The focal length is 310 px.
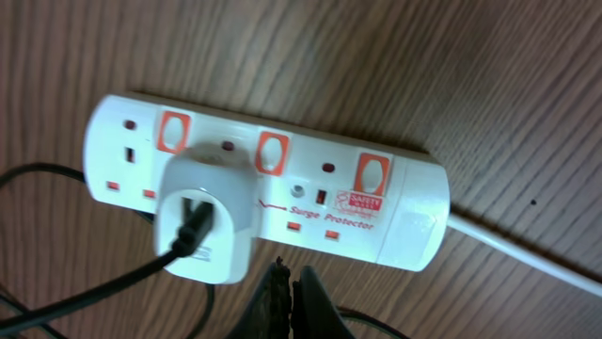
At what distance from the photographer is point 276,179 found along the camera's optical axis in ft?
0.540

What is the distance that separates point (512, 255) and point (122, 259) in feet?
0.874

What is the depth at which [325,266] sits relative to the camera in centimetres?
21.4

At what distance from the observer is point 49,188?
21.2 centimetres

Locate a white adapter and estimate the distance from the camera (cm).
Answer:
[220, 254], 14.6 cm

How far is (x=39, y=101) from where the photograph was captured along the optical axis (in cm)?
19.0

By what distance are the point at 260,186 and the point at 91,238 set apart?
0.150 meters

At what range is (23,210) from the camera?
0.220m

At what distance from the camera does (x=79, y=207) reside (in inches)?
8.47

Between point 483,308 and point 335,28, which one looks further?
point 483,308

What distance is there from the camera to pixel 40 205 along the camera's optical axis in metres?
0.217

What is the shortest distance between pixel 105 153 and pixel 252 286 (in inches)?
5.27

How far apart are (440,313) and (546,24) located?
190 millimetres

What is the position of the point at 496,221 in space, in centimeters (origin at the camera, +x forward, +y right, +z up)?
(19.0, 12.4, -3.4)

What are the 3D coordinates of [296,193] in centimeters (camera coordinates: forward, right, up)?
(16.7, -0.1, -1.4)

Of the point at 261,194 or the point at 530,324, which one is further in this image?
the point at 530,324

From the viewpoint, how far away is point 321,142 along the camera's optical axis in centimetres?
16.1

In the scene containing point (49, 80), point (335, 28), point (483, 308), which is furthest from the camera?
point (483, 308)
